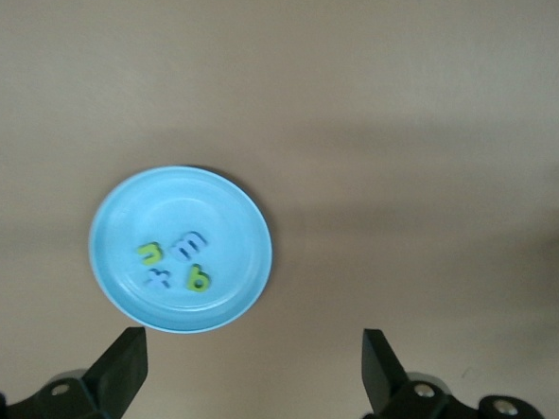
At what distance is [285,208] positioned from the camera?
0.43 meters

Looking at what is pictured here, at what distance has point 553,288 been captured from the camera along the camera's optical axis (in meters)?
0.49

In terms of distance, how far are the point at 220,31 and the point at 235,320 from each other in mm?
335

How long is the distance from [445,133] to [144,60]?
0.34m

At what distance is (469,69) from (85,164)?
0.44 m

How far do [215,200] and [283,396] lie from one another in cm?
29.1

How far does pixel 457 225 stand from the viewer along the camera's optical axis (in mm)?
456

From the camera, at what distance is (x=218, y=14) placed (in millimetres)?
373

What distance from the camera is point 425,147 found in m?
0.43

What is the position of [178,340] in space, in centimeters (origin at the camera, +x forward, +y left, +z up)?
(46.4, 12.9, -16.8)

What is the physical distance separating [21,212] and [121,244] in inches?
4.56

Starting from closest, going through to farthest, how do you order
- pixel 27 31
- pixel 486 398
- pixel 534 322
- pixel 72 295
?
pixel 486 398 < pixel 27 31 < pixel 72 295 < pixel 534 322

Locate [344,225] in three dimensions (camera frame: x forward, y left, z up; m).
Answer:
(0.443, -0.078, -0.019)

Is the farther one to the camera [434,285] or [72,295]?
[434,285]

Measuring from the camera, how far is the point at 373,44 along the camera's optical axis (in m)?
0.39

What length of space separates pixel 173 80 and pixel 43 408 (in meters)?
0.35

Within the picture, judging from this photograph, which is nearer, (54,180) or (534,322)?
(54,180)

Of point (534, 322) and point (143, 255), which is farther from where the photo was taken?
point (534, 322)

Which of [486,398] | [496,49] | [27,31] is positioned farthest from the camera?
[496,49]

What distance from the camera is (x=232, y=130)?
404 mm

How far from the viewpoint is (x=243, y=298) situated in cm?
43.5

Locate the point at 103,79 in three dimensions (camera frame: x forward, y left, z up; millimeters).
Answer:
(379, 184, 135)

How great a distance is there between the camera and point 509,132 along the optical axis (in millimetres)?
431
